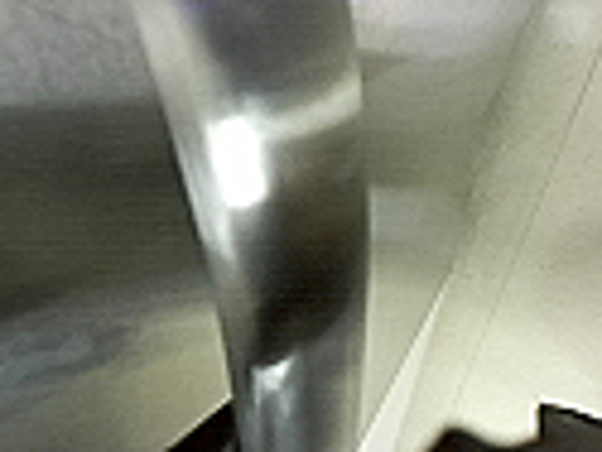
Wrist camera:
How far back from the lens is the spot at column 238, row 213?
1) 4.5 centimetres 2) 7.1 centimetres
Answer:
2) 7.1 centimetres
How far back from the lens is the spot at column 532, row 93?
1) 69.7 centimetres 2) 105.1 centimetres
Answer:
1) 69.7 centimetres
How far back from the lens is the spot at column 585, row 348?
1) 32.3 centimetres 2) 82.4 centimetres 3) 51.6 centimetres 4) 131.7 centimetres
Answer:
2) 82.4 centimetres
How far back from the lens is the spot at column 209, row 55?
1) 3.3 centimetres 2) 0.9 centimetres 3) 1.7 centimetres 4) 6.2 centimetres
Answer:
4) 6.2 centimetres
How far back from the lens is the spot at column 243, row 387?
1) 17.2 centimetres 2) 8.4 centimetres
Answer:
2) 8.4 centimetres
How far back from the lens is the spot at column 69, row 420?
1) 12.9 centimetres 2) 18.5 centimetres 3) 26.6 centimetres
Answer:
1) 12.9 centimetres
